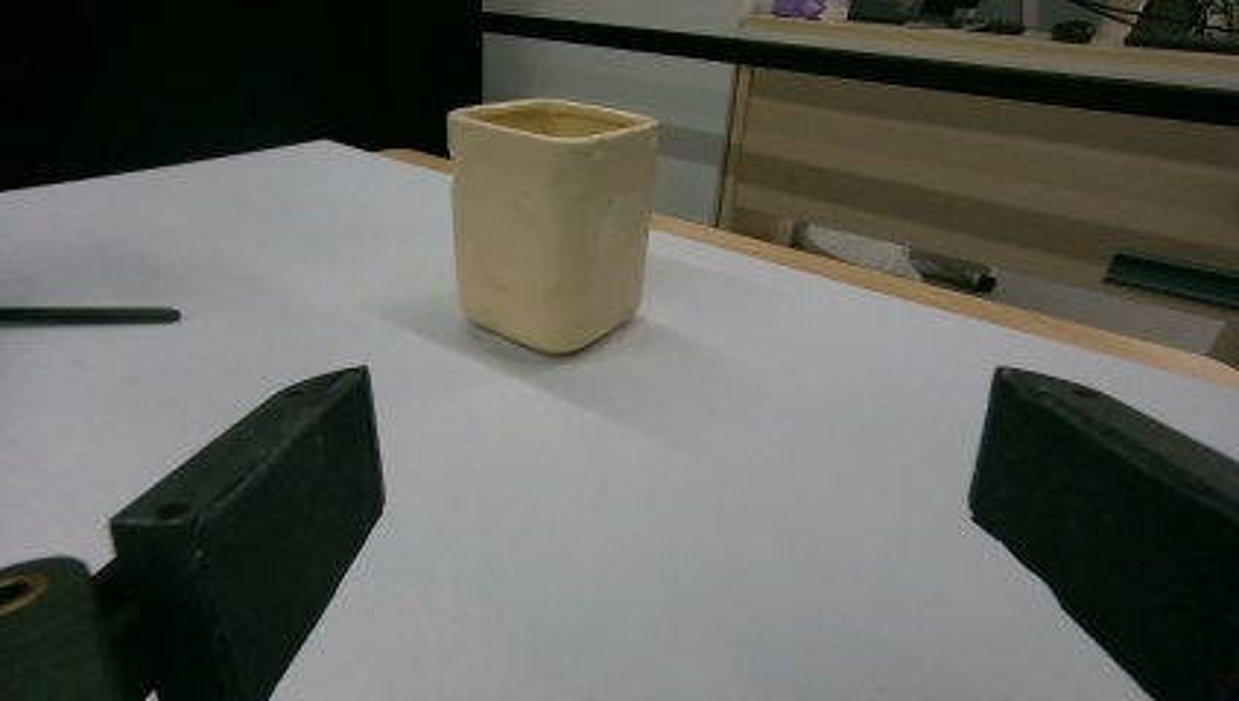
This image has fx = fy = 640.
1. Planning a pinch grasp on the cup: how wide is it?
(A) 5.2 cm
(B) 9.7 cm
B
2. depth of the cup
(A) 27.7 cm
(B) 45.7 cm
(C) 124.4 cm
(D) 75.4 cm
A
